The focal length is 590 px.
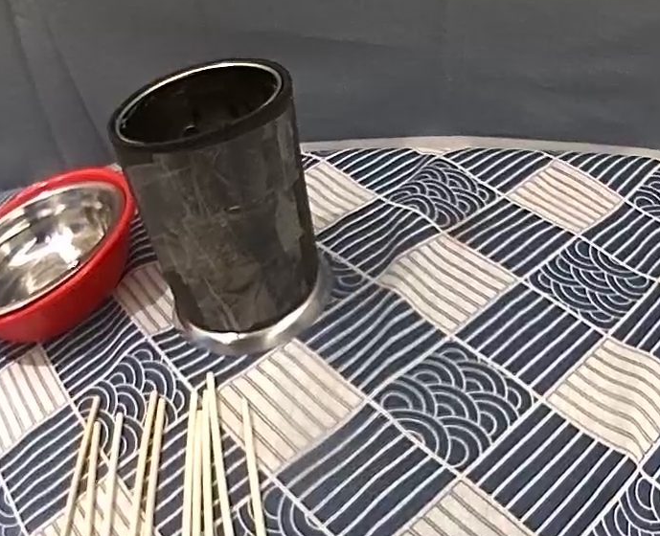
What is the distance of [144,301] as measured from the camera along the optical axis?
43.7 cm

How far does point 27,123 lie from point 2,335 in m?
0.278

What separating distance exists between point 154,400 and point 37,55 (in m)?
0.378

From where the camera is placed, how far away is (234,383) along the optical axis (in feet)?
1.216

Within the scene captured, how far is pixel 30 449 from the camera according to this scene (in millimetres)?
356

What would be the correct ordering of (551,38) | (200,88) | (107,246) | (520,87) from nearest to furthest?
(200,88) → (107,246) → (551,38) → (520,87)

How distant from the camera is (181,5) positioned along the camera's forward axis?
0.471m

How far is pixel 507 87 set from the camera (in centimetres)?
49.5

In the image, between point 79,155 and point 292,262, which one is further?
point 79,155

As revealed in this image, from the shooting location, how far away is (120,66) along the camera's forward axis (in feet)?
1.690

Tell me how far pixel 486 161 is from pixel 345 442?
0.302 meters

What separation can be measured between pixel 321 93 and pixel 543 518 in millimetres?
402

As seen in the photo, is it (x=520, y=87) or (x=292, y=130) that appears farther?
(x=520, y=87)

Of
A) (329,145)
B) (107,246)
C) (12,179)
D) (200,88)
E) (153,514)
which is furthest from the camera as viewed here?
(12,179)

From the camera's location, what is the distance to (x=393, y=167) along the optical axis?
0.526 meters

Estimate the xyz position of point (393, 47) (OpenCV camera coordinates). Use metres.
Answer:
(0.048, -0.193, 0.483)

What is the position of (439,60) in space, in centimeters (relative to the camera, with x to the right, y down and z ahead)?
(8.7, -18.4, 48.6)

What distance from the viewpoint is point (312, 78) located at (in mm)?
513

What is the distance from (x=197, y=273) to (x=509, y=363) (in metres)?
0.199

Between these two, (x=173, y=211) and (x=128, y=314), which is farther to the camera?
(x=128, y=314)

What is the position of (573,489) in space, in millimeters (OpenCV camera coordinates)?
(132, 118, 284)

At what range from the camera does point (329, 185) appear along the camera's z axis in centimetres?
51.6

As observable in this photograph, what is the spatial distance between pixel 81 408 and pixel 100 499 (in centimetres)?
7.6
